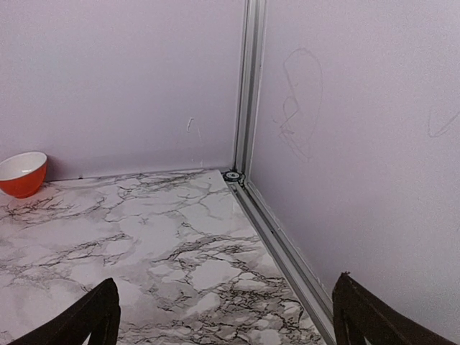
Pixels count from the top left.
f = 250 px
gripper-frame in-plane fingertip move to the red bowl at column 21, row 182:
left: 336 mm; down: 70 mm
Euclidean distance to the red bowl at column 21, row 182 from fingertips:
405 mm
